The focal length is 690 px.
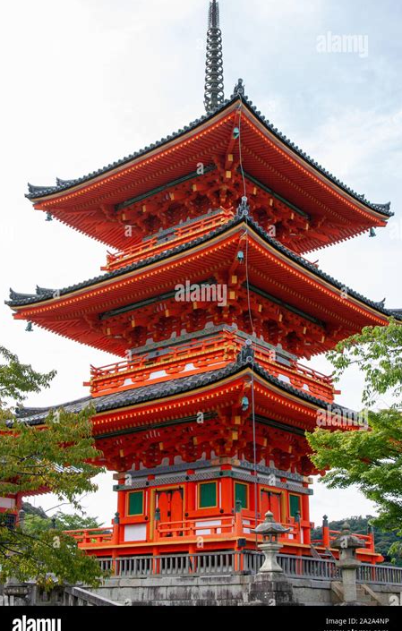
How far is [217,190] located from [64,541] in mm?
13993

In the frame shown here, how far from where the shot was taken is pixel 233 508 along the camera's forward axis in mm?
19607

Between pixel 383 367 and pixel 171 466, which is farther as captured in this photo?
pixel 171 466

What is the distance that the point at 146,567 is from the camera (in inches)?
748

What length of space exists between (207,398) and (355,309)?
26.5 ft

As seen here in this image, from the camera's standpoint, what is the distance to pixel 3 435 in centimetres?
1523

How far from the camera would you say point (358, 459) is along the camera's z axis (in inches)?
674

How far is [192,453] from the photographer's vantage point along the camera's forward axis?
21.1 metres

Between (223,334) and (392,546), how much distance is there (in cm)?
789

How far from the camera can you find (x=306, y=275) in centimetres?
2246

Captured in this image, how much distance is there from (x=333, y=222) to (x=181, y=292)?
27.9 feet

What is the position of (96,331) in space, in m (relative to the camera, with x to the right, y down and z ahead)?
(-3.94, 0.61, 26.04)

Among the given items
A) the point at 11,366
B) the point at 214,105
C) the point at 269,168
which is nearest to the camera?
the point at 11,366

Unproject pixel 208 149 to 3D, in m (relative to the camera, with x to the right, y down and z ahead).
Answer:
(0.24, -5.65, 23.64)

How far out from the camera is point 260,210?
26.0 metres

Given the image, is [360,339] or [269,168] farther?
[269,168]

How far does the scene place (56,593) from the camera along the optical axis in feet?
55.1

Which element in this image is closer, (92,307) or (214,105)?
(92,307)

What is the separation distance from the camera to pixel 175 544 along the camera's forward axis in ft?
61.7

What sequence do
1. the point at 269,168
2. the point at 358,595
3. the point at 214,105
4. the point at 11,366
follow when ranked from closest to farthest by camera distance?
the point at 11,366, the point at 358,595, the point at 269,168, the point at 214,105

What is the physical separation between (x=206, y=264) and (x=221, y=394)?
4898 millimetres

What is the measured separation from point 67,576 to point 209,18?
88.4 ft

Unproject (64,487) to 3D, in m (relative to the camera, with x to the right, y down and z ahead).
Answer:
(-2.92, 3.69, 14.86)
